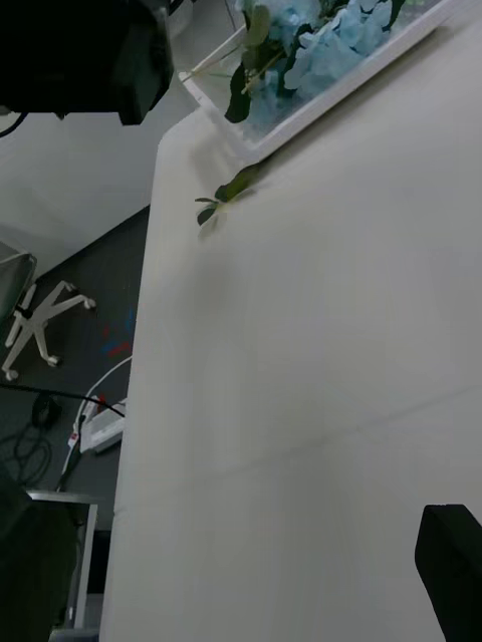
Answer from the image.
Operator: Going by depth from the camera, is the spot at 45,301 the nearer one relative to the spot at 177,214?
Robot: Nope
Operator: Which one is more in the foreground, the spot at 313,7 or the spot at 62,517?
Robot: The spot at 62,517
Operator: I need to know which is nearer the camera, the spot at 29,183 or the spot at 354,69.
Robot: The spot at 354,69
